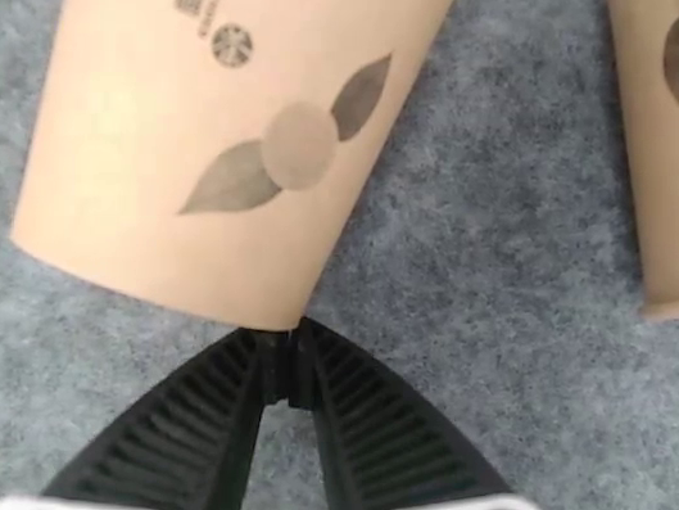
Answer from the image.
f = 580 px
From this vantage point, how far off is the cup at 250,96?
=> 3.3 inches
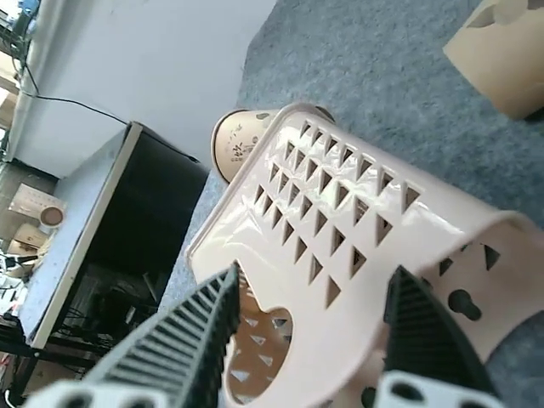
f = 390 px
From this vantage point, how far off is pixel 405,296?
=> 4.1 inches
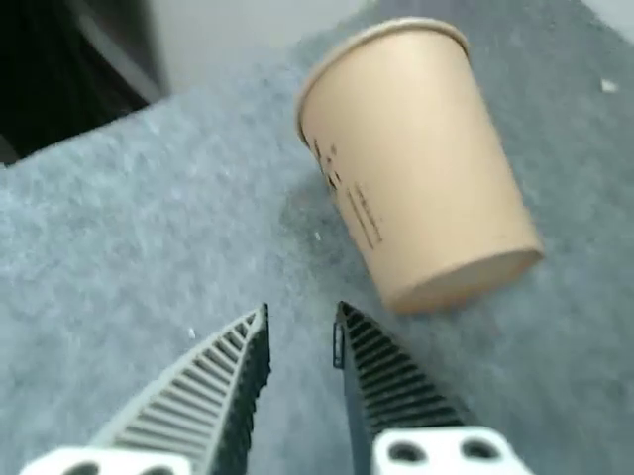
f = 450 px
From this vantage point, how far off is pixel 116,171?
=> 7.4 inches
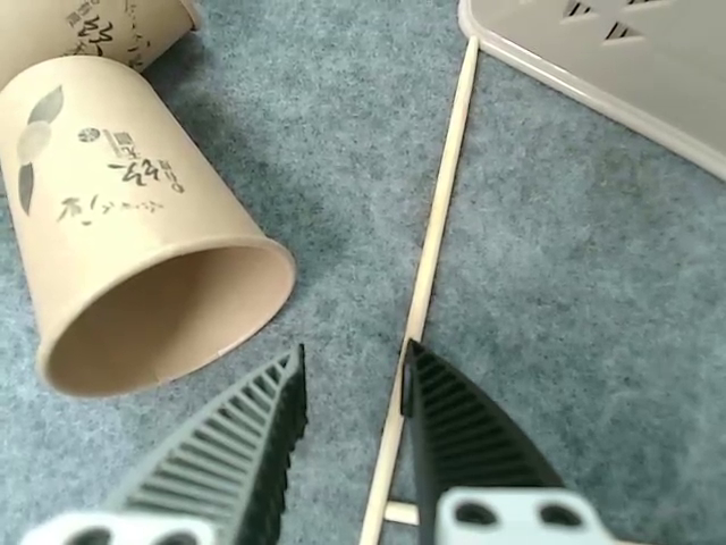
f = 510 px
From this vantage point, how far off is the chopstick at 437,227?
=> 6.2 inches
